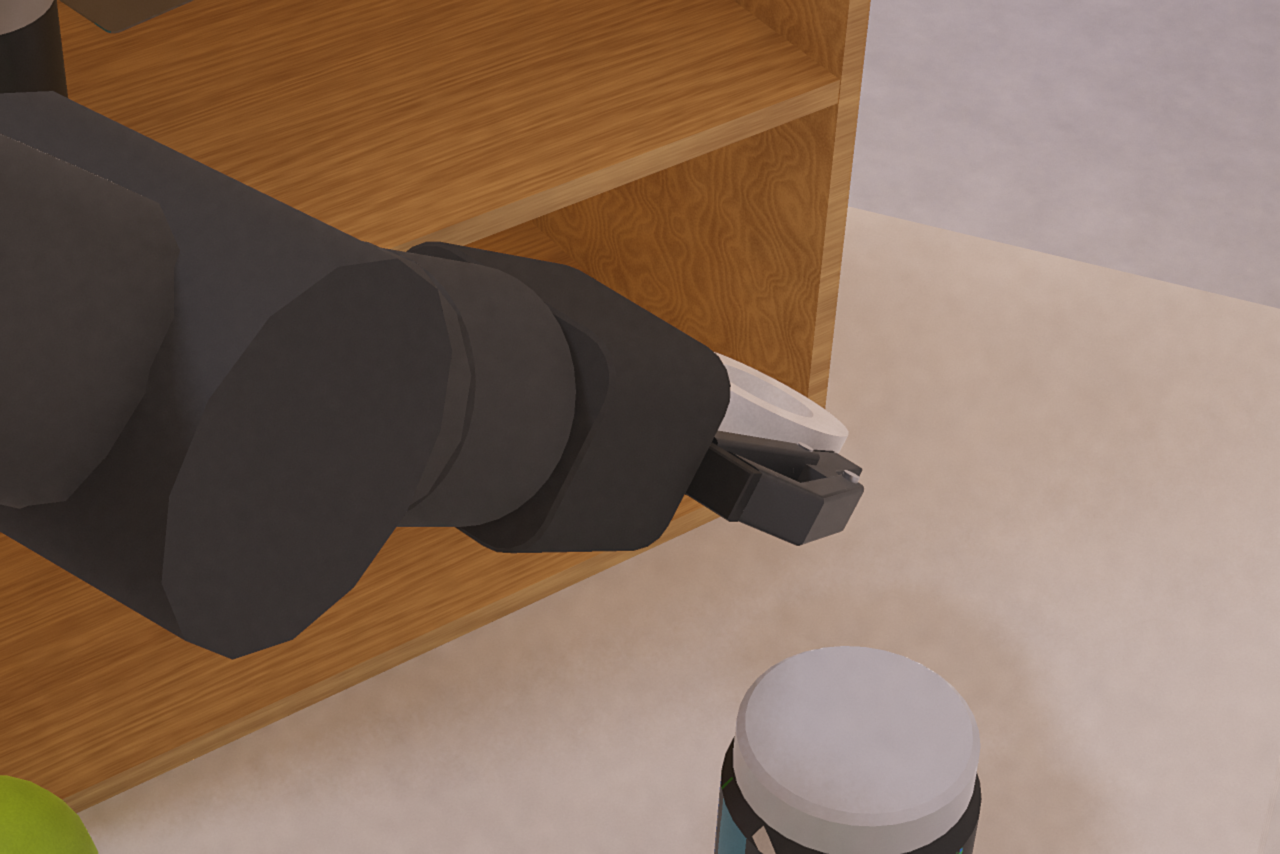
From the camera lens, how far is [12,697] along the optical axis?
0.801m

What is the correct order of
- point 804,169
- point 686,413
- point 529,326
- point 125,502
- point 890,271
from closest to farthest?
point 125,502 → point 529,326 → point 686,413 → point 804,169 → point 890,271

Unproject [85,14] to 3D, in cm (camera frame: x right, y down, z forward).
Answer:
(-16.8, -12.5, 80.8)

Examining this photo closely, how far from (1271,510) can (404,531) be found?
29.3cm

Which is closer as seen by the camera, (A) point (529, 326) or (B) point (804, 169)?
(A) point (529, 326)

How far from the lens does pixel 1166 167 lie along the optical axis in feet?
8.428

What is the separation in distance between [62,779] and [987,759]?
27.6 centimetres

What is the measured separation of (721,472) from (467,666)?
0.211m

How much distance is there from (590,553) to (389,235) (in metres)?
0.168

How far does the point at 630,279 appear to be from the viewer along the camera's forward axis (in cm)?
94.9

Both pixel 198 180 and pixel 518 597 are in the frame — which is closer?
pixel 198 180

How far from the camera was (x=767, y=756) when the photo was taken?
24.38 inches

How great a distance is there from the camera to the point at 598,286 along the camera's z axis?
65.1cm

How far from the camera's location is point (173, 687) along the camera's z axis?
807mm

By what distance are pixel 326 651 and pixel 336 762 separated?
1.56 inches

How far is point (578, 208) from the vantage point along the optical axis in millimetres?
962

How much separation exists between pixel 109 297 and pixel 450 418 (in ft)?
0.387

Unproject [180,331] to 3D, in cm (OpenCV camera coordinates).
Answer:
(-7.8, -1.6, 44.9)

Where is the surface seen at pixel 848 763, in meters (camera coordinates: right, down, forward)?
(0.048, 0.078, 0.619)

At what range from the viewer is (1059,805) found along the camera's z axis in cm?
79.6

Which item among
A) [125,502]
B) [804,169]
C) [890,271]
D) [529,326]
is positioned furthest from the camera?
[890,271]

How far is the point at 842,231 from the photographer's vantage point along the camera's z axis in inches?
33.07
